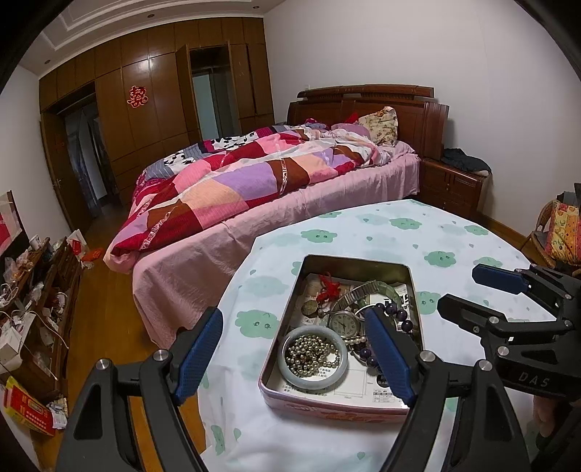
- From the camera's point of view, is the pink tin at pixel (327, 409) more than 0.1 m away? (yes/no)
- yes
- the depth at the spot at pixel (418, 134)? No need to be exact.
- Somewhere near 1.41 m.
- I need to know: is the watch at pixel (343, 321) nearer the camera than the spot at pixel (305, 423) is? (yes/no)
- no
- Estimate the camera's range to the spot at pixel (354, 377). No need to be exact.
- 0.20 m or so.
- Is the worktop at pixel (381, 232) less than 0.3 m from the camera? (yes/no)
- no
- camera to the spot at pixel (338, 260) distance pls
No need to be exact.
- Roughly 0.31 m from the viewpoint.
